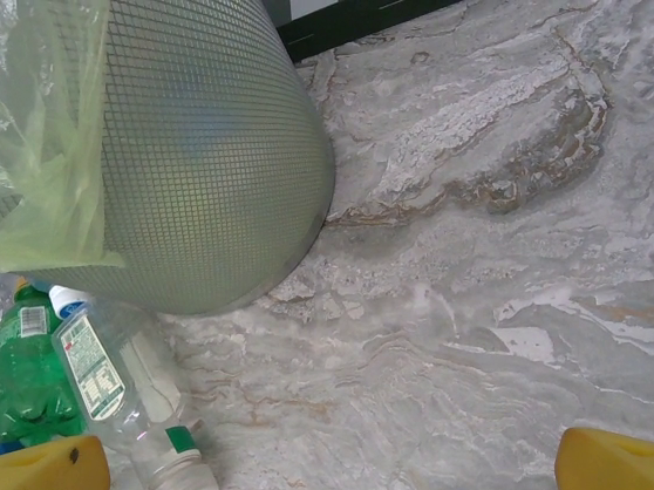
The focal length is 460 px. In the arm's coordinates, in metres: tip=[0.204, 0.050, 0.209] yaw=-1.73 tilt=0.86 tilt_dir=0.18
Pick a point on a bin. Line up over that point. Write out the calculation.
Bin: at (209, 176)
Spot straight below the gripper: (456, 451)
Error right in the picture ~ -0.087 m
Error up in the picture ~ 0.129 m
Picture right, in the arm's axes = (cos(yaw), sin(yaw)) = (cos(-1.73), sin(-1.73)) = (-0.159, -0.987)
Picture up, in the arm's axes = (-sin(yaw), cos(yaw)) = (0.987, -0.159)
Move = error right * picture right + error up * picture up = -0.087 * (-0.159, -0.987) + 0.129 * (0.987, -0.159) = (0.141, 0.065) m
Goal = tip + move = (0.204, 0.050) + (0.141, 0.065) = (0.345, 0.115) m
Distance to move = sqrt(0.141**2 + 0.065**2) = 0.155 m
Lined up already (within 0.02 m)? 0.155 >= 0.02, so no
